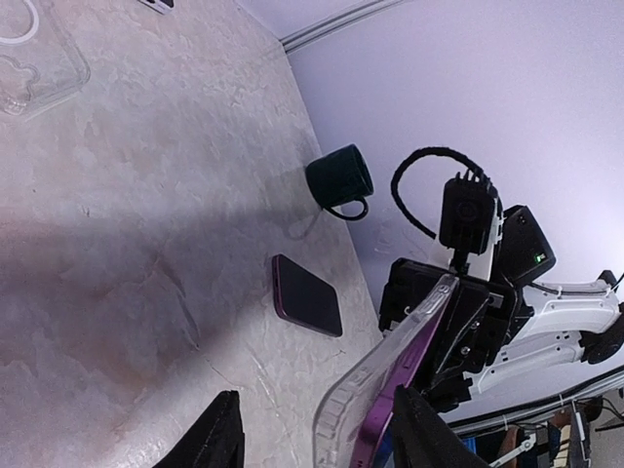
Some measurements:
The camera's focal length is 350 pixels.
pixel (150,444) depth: 154 millimetres
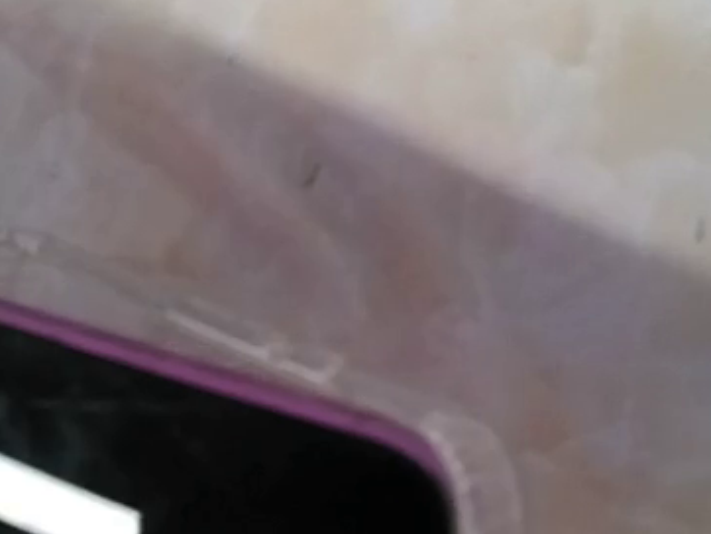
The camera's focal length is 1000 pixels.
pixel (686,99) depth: 147 millimetres
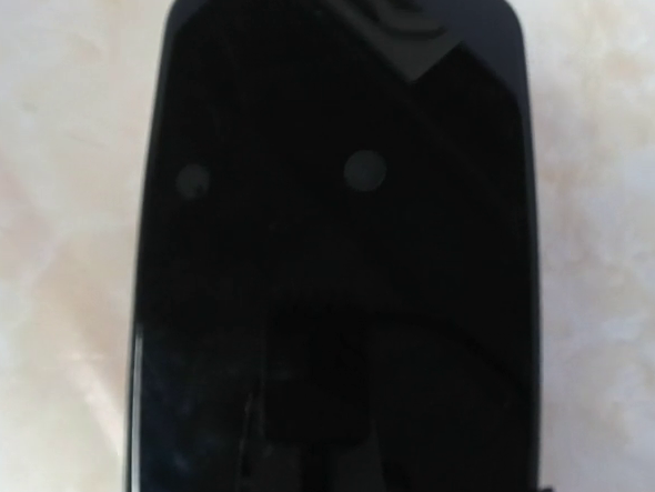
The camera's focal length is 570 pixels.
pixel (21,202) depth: 146 millimetres
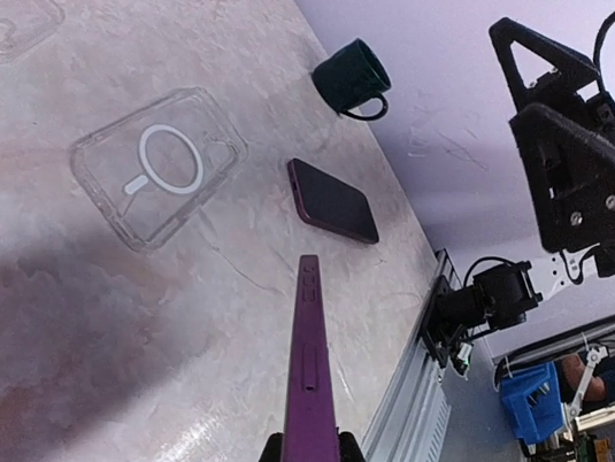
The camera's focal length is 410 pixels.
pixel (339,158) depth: 517 millimetres
